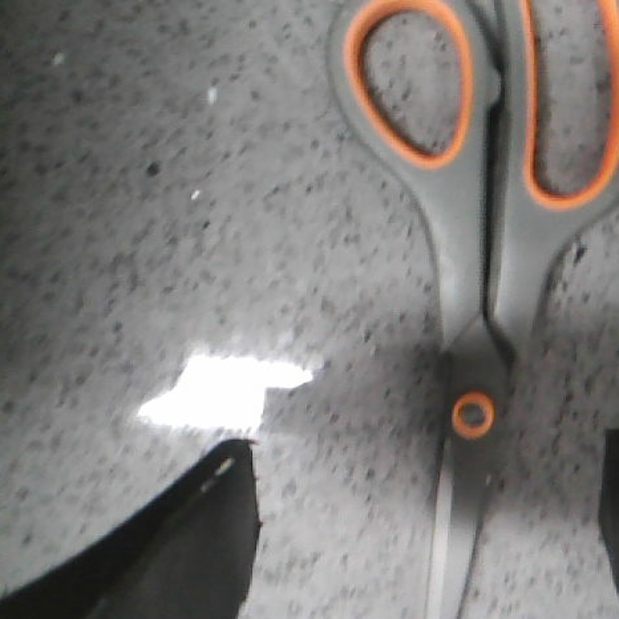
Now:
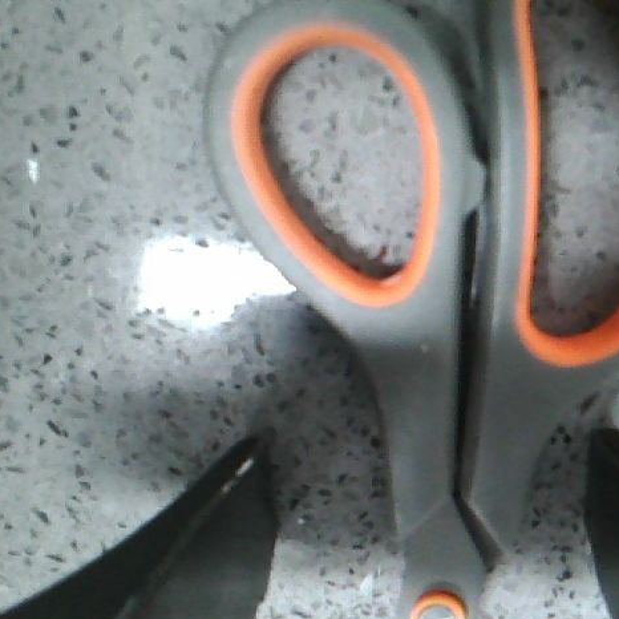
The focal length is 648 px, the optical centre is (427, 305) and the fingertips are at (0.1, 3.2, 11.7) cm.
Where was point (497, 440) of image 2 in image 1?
[513, 266]
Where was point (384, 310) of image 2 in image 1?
[435, 171]
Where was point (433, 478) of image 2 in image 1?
[468, 297]
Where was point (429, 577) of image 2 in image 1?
[465, 380]
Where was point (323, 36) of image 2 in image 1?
[399, 3]
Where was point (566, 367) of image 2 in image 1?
[558, 211]
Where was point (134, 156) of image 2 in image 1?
[276, 85]
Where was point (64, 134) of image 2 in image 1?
[234, 72]
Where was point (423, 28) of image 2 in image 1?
out of view
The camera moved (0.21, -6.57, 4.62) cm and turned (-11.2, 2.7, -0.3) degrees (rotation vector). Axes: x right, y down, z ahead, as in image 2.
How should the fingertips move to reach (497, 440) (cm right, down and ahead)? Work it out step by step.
Same point in image 1: (513, 266)
Lens distortion: small
Without the rotation = (513, 266) rotated by (11.2, -2.7, 0.3) degrees = (485, 137)
Shift in y = 137 - 440 = -303 px
Pixels from centre = 137 - 305 = -168 px
Depth = (focal length · move down - pixels from centre · move ahead) / shift = (648 · (-6.57) - (-168) · 4.62) / (-303) = (-4257.36 - (-776.16)) / (-303) = -3481.2 / (-303) = 11.5 cm
Right of the camera = (x - centre x) · depth / focal length = (497 - 427) · 11.5 / 648 = 1.2 cm
Down from the camera = (y - centre y) · depth / focal length = (440 - 305) · 11.5 / 648 = 2.4 cm
Offset = (right, down, depth) - fingertips = (1.2, 2.4, 11.5) - (0.1, 3.2, 11.7) = (1.1, -0.8, -0.2) cm
Between the fingers? yes
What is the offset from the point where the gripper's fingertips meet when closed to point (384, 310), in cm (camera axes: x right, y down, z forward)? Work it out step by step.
Same point in image 1: (435, 171)
Lens distortion: small
Without the rotation = (435, 171) rotated by (11.2, -2.7, 0.3) degrees = (405, 31)
Shift in y = 31 - 310 = -279 px
Pixels from centre = 31 - 305 = -274 px
Depth = (focal length · move down - pixels from centre · move ahead) / shift = (648 · (-6.57) - (-274) · 4.62) / (-279) = (-4257.36 - (-1265.88)) / (-279) = -2991.48 / (-279) = 10.7 cm
Right of the camera = (x - centre x) · depth / focal length = (384 - 427) · 10.7 / 648 = -0.7 cm
Down from the camera = (y - centre y) · depth / focal length = (310 - 305) · 10.7 / 648 = 0.1 cm
Offset = (right, down, depth) - fingertips = (-0.7, 0.1, 10.7) - (0.1, 3.2, 11.7) = (-0.8, -3.1, -1.0) cm
Between the fingers? no
